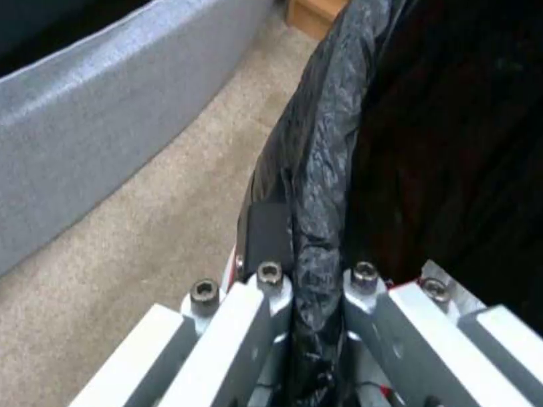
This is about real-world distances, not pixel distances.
spatial distance point (x=166, y=218) to point (x=259, y=95): 11.4 in
straight-line distance point (x=178, y=242) to point (x=7, y=117): 9.5 in
Euclidean point (x=105, y=238)–point (x=134, y=273): 2.5 in
nearer item, point (x=211, y=61) vs point (x=178, y=242): Point (x=178, y=242)
shallower of point (x=7, y=117) and point (x=166, y=218): Point (x=7, y=117)
depth order point (x=259, y=95) vs point (x=134, y=273) - farther: Point (x=259, y=95)
point (x=105, y=238) camera distance: 18.9 in
